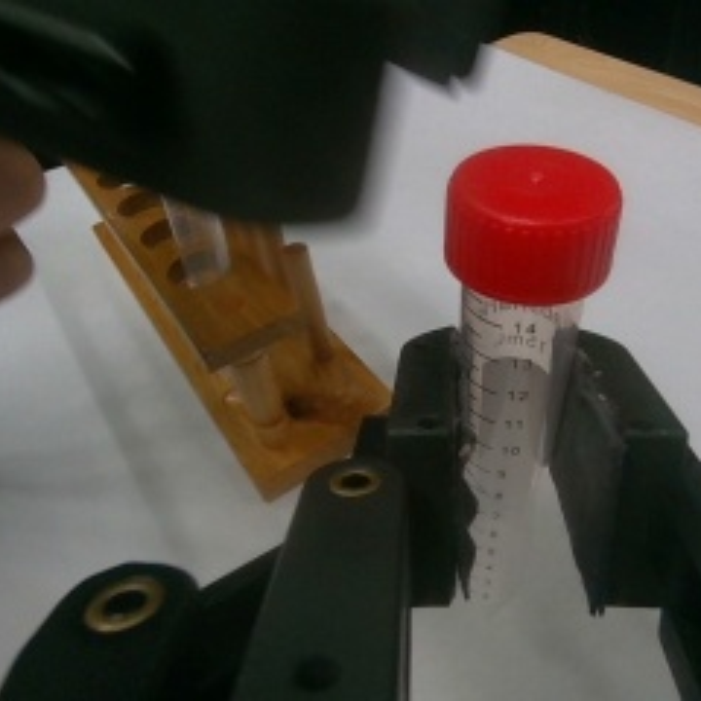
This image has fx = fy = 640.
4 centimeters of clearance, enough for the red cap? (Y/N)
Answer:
Y
